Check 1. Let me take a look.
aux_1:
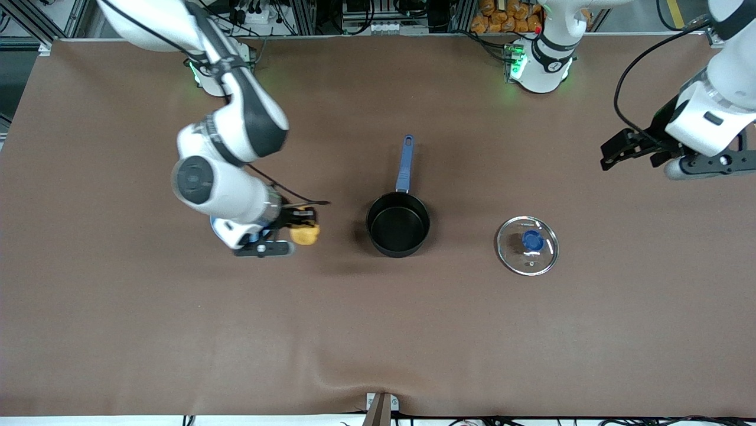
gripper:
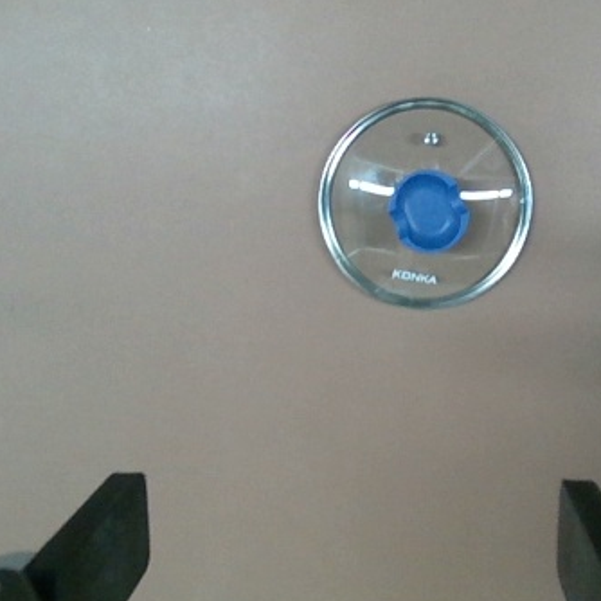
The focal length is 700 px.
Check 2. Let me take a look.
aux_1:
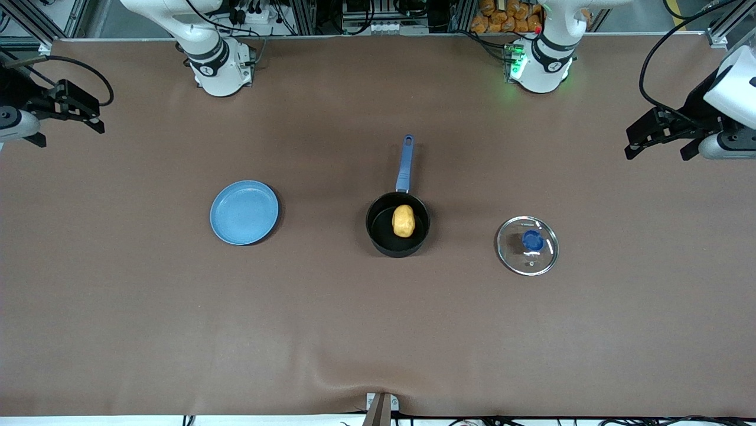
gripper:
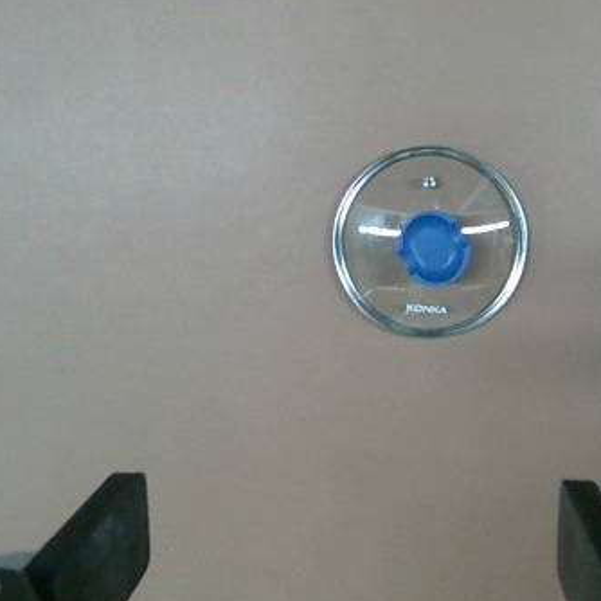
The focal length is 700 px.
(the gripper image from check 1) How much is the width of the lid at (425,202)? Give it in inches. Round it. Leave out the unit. 7
